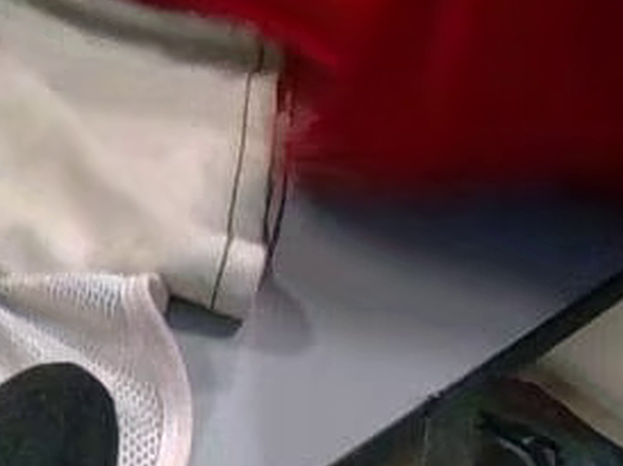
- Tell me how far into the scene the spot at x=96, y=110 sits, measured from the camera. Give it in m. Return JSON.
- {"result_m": 0.362}
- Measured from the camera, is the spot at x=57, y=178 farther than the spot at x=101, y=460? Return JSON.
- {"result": true}
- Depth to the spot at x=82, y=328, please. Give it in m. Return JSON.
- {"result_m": 0.261}
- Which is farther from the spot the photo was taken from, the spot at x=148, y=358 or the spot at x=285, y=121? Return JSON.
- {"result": "spot at x=285, y=121"}
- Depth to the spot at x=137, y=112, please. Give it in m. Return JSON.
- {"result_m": 0.366}
